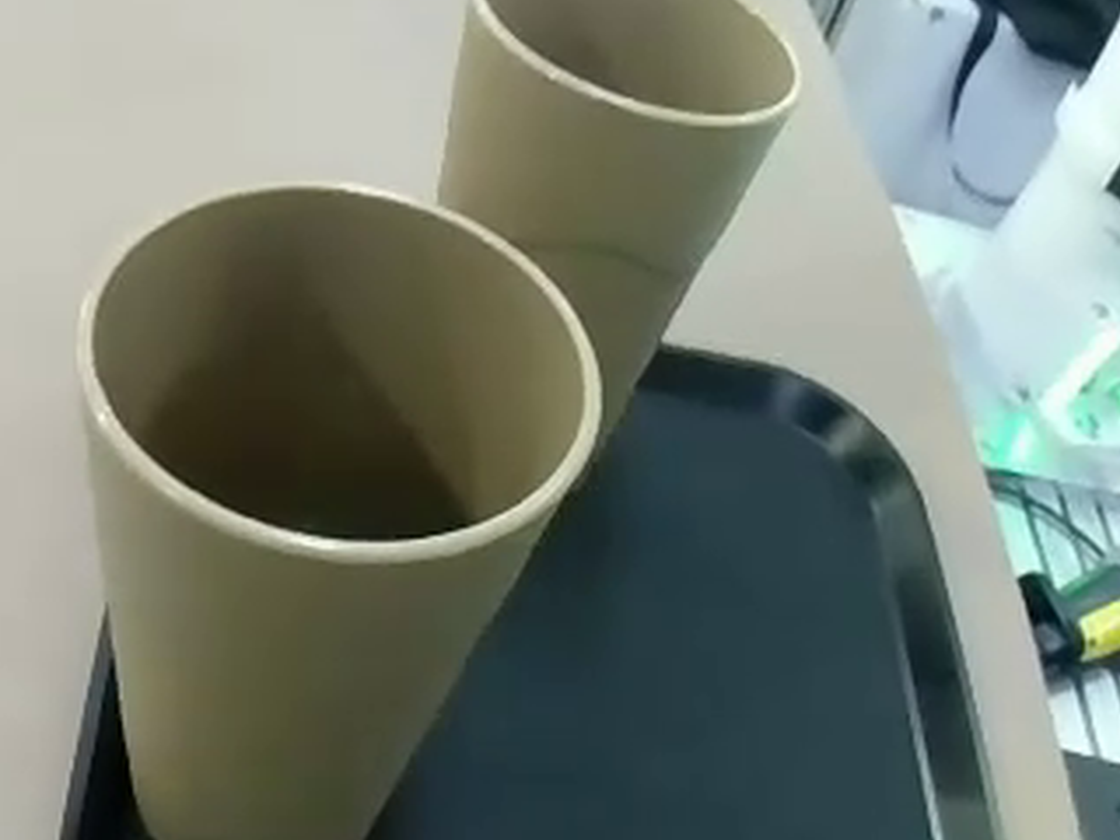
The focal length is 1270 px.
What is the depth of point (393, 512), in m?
0.283
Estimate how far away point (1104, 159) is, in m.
0.604
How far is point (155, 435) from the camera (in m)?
0.246
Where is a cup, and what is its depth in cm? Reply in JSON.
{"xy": [334, 386], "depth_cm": 26.0}
